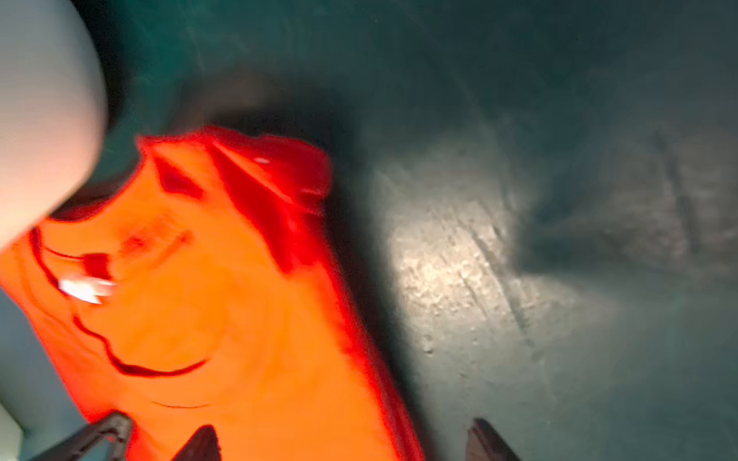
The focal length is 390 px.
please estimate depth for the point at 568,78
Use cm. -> 9.5 centimeters
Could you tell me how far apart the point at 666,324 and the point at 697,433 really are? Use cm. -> 3.7 centimeters
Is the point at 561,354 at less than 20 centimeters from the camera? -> Yes
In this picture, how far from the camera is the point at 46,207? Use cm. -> 13.0 centimeters
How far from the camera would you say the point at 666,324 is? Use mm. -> 112 millimeters
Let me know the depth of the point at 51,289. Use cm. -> 19.9 centimeters
